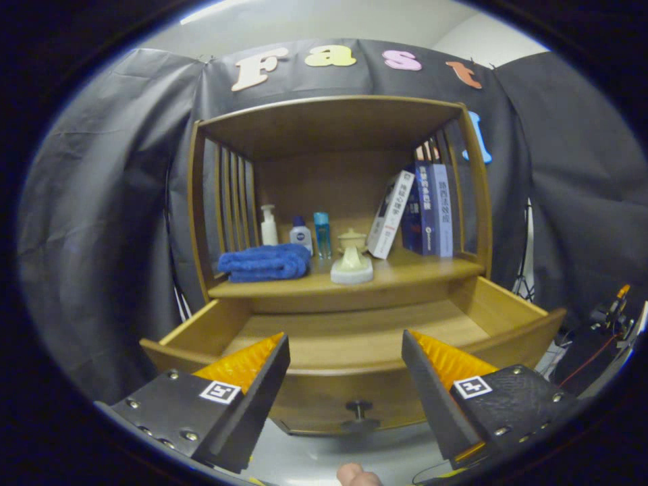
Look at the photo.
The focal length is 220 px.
depth from camera for the spot at pixel (183, 131)
(A) 80.8 in
(B) 25.8 in
(C) 45.6 in
(D) 14.5 in
-> B
Along the viewing direction, how far away is the folded blue towel @ (264, 262)?
(A) 5.5 in
(B) 3.2 in
(C) 16.1 in
(D) 9.4 in
-> C
Can you tell how far the wooden drawer @ (502, 308) is from the camera?
(A) 7.0 in
(B) 10.4 in
(C) 4.7 in
-> B
Could you tell me how far apart the spot at pixel (431, 371) and the countertop @ (408, 273) really are?
(A) 25.3 in
(B) 12.6 in
-> B
Is it the case that the white pump bottle @ (268, 226) lies farther from the camera than the countertop @ (408, 273)?
(A) Yes
(B) No
-> A
So how far away from us is the spot at pixel (364, 158) in this picture?
(A) 26.1 in
(B) 40.6 in
(C) 98.0 in
(D) 63.1 in
-> A
Does the camera see the small white bottle @ (300, 234) from a shorter distance than the spot at pixel (188, 324)?
(A) Yes
(B) No
-> B
Work out how far the spot at pixel (173, 177) is from the camera's viewpoint.
(A) 26.6 in
(B) 18.5 in
(C) 8.9 in
(D) 12.9 in
-> A
